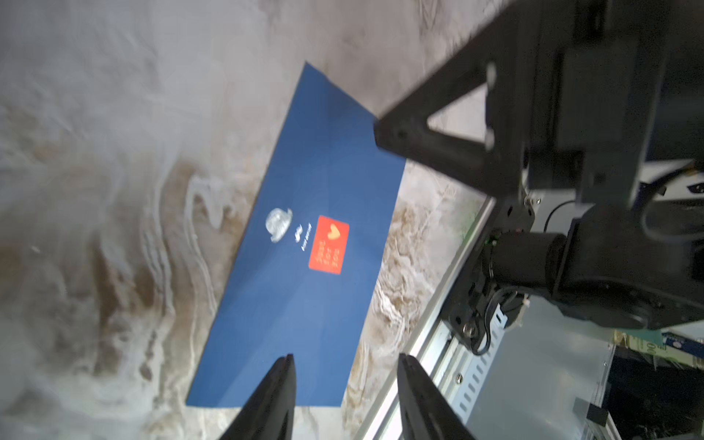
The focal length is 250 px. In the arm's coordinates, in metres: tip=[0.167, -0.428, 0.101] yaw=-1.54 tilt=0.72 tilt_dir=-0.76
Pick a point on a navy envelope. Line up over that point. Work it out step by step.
Navy envelope: pixel (294, 309)
Where the gripper would land: (281, 310)
Offset right in the image ≈ 0.009 m
Offset up in the image ≈ -0.001 m
Image right, in the arm's axes = (cos(yaw), sin(yaw)) = (cos(-1.54), sin(-1.54)) = (0.031, -1.000)
Image up, in the arm's axes = (-sin(yaw), cos(yaw)) = (1.000, 0.031)
Move = offset right × image right + offset up × image up = 0.009 × (0.031, -1.000) + (-0.001) × (1.000, 0.031) = (-0.001, -0.009) m
New position = tip + move = (0.167, -0.428) + (-0.001, -0.009) = (0.166, -0.437) m
Distance to move = √((-0.001)² + (-0.009)²) = 0.009 m
Lined up before moving (within 0.02 m)? 0.009 < 0.02, so yes
